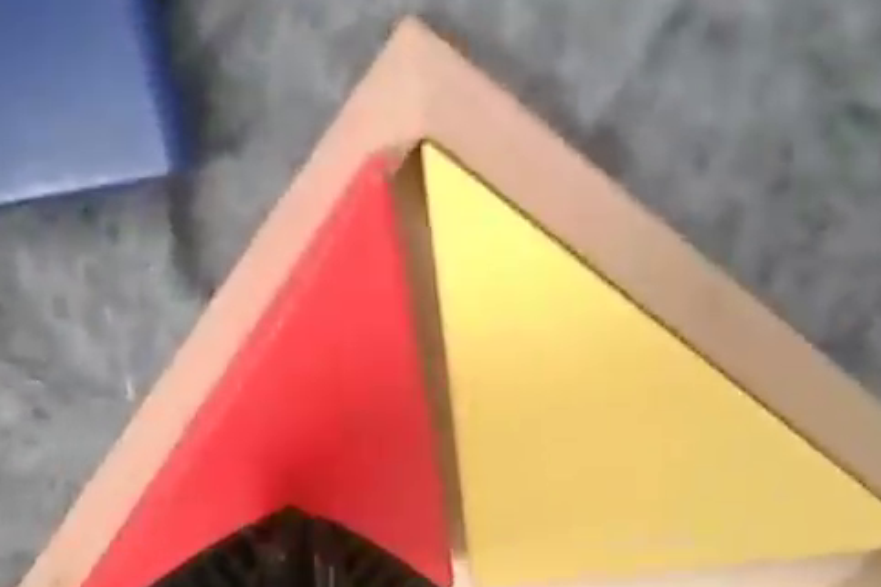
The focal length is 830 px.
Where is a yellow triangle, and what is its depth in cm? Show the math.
Location: (613, 456)
Opposite edges: (480, 585), (676, 339)
Size in the image = √((676 − 480)² + (585 − 339)²) = 315 px
Actual size ≈ 4.7 cm
Distance from the camera = focal length × actual size / size in the image = 830 × 4.7 / 315 = 12.4 cm
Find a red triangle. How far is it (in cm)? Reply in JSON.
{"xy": [317, 425], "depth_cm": 11.5}
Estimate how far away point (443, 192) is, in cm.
10.7
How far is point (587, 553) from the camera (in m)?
0.129
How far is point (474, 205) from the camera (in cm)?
10.8
